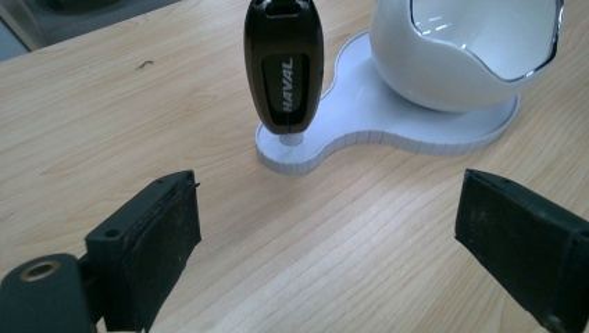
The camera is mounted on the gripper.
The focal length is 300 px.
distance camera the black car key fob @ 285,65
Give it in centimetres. 15.4 cm
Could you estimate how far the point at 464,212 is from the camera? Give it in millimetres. 93 mm
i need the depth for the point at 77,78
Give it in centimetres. 30.6 cm
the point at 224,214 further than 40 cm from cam nope
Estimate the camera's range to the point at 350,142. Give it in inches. 9.9 in
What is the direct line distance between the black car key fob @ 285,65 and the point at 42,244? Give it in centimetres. 20.9 cm
